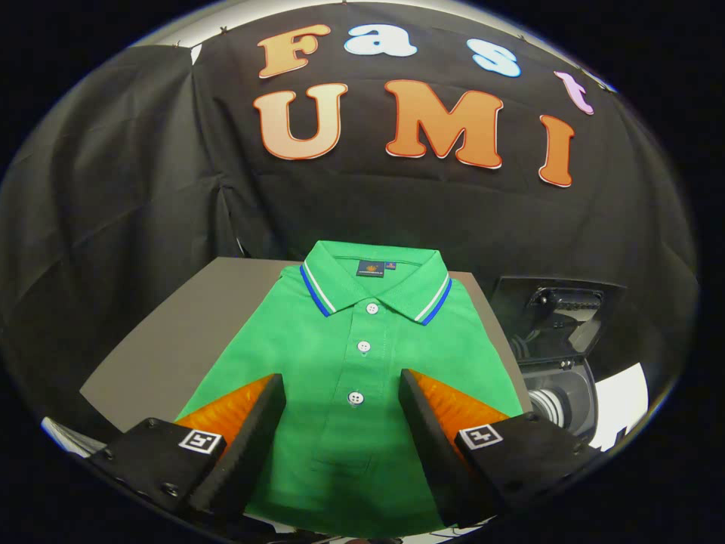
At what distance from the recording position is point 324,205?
2.520ft

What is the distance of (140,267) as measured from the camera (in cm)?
50.0

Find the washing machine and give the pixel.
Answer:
(558, 370)

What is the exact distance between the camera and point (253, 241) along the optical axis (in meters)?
0.87

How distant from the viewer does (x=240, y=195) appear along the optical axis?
2.489 feet

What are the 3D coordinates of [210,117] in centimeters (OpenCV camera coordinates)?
(-52.9, -65.3, 56.1)

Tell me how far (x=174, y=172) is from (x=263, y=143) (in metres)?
0.33

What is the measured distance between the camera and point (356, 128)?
2.011 ft

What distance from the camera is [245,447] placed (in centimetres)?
6.2

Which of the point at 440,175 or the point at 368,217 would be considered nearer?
the point at 440,175

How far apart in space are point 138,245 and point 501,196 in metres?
1.15

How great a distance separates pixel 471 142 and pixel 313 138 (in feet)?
1.62

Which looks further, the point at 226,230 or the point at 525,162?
the point at 226,230

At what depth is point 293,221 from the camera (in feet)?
2.69

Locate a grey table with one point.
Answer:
(177, 340)

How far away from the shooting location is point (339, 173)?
2.302 feet

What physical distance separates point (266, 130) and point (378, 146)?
377mm

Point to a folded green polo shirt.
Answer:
[343,356]

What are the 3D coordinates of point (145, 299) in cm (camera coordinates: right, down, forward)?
(-67.7, 9.7, 52.8)

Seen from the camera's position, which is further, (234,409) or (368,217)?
(368,217)
